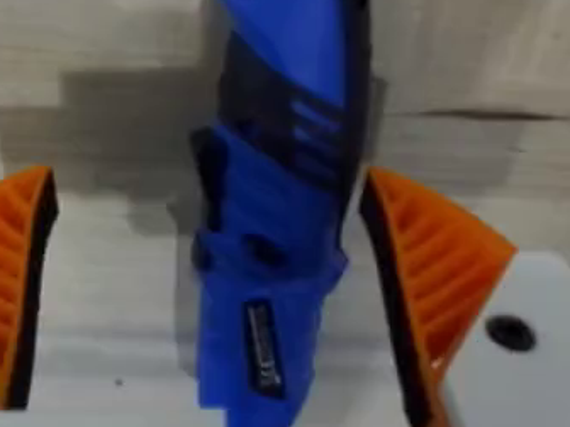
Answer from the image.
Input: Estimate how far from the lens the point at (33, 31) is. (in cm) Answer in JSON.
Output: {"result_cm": 18.9}
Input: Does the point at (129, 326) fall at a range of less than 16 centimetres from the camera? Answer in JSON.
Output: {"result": false}
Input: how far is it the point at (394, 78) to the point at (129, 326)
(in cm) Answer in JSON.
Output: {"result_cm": 15.1}
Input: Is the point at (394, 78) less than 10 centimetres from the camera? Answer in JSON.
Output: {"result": false}
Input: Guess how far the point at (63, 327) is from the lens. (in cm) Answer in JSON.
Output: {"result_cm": 26.3}
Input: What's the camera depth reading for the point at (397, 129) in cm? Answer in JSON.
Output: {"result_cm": 23.2}
